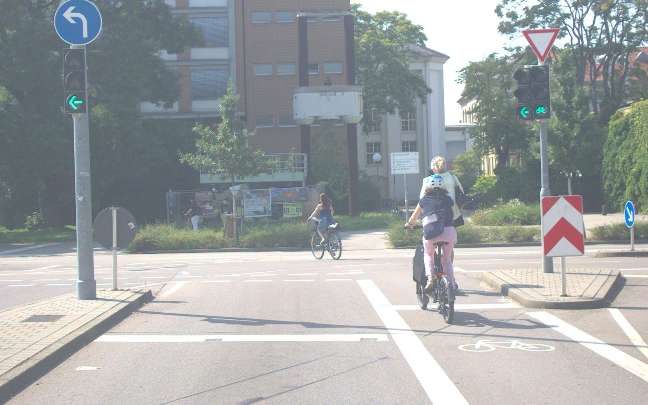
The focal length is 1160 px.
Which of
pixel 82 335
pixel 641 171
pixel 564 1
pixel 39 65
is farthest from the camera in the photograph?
pixel 564 1

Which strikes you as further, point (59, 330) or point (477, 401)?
point (59, 330)

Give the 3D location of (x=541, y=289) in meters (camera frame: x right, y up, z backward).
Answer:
(2.88, -1.19, -15.14)

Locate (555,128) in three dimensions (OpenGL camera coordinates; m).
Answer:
(8.00, 2.39, -39.66)

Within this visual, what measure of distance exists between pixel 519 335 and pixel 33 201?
181 ft

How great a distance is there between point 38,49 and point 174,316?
3986 cm

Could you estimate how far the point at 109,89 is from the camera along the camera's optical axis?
2136 inches

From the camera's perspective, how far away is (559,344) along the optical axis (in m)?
11.3

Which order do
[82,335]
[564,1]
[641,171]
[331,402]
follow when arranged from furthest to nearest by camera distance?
[564,1]
[641,171]
[82,335]
[331,402]

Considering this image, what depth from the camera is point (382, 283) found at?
18094 millimetres

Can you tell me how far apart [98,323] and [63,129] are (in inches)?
1614

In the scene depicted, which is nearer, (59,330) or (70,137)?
(59,330)

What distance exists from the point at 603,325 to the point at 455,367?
3.50 meters

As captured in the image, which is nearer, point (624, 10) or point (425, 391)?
point (425, 391)

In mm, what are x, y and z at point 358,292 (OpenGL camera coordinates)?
(531, -1360, -16799)

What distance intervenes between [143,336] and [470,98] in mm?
69663

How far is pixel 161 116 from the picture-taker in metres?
64.4

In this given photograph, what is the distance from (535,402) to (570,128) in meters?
32.7

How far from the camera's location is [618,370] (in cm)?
961

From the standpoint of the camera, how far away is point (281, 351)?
10.8 metres

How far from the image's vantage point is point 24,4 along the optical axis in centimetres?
5182

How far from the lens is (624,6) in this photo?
7101 centimetres

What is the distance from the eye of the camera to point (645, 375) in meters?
9.38
